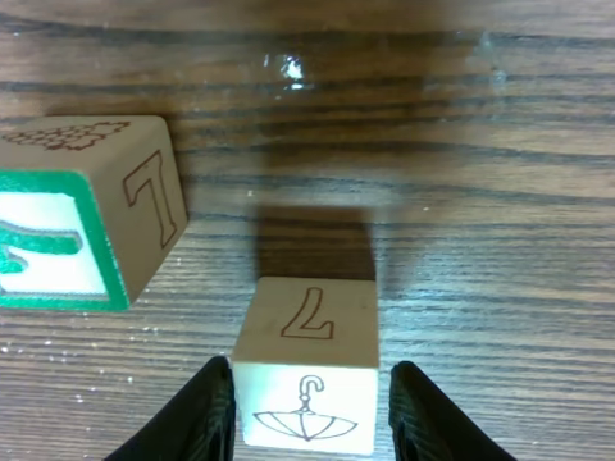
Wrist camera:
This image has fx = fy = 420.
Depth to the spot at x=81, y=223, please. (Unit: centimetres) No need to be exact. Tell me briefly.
In this image, the depth of the spot at x=81, y=223 is roughly 7 centimeters.
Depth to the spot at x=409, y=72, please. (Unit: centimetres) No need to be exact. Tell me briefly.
In this image, the depth of the spot at x=409, y=72 is roughly 8 centimeters.
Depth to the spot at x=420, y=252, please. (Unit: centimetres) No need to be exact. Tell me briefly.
In this image, the depth of the spot at x=420, y=252 is roughly 10 centimeters.
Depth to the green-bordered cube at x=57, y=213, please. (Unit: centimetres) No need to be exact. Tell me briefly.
In this image, the depth of the green-bordered cube at x=57, y=213 is roughly 7 centimeters.
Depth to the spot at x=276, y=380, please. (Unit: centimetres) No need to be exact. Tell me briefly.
In this image, the depth of the spot at x=276, y=380 is roughly 8 centimeters.
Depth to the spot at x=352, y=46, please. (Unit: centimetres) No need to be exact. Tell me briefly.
In this image, the depth of the spot at x=352, y=46 is roughly 8 centimeters.
